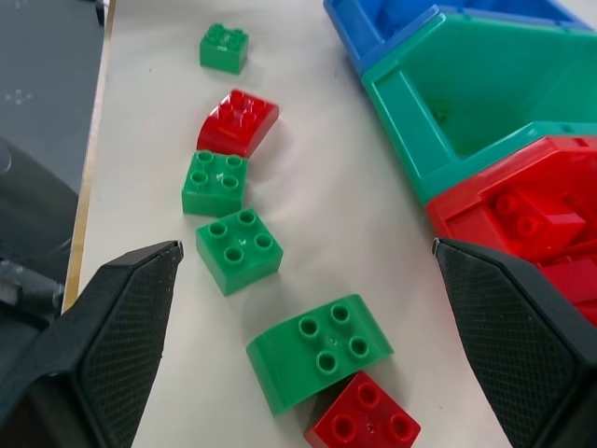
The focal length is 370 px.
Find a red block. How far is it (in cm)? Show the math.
Pixel: (239, 123)
Edges: (209, 116), (263, 137)
Apparent size = √((263 - 209)² + (137 - 116)²) = 58 px
Actual size ≈ 3.4 cm
Distance from the camera = focal length · actual size / apparent size = 370 · 3.4 / 58 = 21.7 cm
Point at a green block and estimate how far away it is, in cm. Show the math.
Pixel: (312, 350)
Edges: (258, 379), (373, 319)
Apparent size = √((373 - 258)² + (379 - 319)²) = 130 px
Actual size ≈ 5.7 cm
Distance from the camera = focal length · actual size / apparent size = 370 · 5.7 / 130 = 16.2 cm
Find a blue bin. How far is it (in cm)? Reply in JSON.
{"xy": [371, 27], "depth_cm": 28.1}
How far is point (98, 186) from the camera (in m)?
0.203
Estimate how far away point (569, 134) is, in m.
0.178
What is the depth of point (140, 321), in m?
0.073
